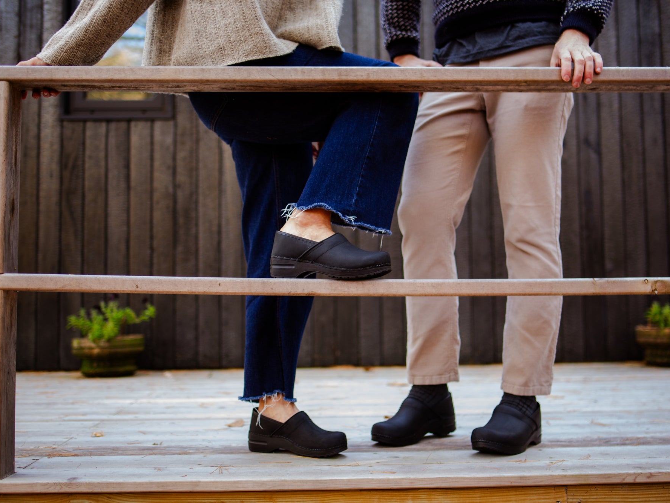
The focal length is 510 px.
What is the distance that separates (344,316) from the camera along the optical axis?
2797mm

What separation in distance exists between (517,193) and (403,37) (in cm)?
52

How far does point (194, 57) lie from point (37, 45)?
2.36 metres

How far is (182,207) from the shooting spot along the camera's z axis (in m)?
2.80

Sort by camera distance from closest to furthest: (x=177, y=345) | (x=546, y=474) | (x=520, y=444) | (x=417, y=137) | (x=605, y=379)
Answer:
1. (x=546, y=474)
2. (x=520, y=444)
3. (x=417, y=137)
4. (x=605, y=379)
5. (x=177, y=345)

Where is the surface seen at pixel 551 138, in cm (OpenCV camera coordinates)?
(49, -26, 116)

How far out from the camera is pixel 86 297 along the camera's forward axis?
278 cm

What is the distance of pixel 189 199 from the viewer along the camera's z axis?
111 inches

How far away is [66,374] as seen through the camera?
2622 millimetres

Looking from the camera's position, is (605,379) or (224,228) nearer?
(605,379)

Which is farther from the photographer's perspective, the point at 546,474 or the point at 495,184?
the point at 495,184

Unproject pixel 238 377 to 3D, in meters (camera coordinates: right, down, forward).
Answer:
(-0.47, 0.61, 2.46)

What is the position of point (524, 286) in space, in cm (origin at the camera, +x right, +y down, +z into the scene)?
(35, 6, 94)

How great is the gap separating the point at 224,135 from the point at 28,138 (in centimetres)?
227

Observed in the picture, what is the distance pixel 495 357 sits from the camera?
280cm

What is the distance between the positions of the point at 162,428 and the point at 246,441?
0.95ft

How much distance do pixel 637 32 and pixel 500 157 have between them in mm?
2396

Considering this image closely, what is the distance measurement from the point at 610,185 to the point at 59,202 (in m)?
3.08

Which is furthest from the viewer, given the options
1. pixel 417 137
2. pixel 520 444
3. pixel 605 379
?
pixel 605 379

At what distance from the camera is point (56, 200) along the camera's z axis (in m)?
2.79

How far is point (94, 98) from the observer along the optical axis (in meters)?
2.84

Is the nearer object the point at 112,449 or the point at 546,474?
the point at 546,474

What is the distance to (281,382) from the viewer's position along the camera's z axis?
1.10 metres
